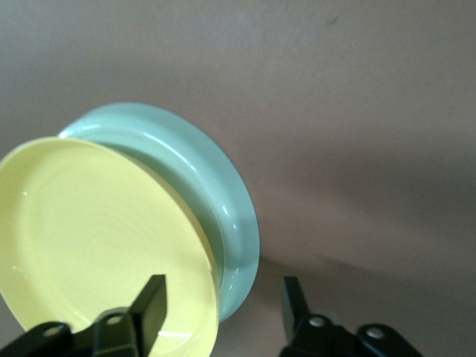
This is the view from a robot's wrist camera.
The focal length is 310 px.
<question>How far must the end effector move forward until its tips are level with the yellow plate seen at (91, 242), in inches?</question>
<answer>The yellow plate seen at (91, 242): 2.5 in.</answer>
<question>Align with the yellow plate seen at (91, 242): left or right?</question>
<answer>It's left for the yellow plate seen at (91, 242).</answer>
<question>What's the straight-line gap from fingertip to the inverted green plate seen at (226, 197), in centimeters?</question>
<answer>Estimated at 5.5 cm.</answer>
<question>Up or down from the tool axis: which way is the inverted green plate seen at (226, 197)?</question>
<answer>Move the gripper up.</answer>
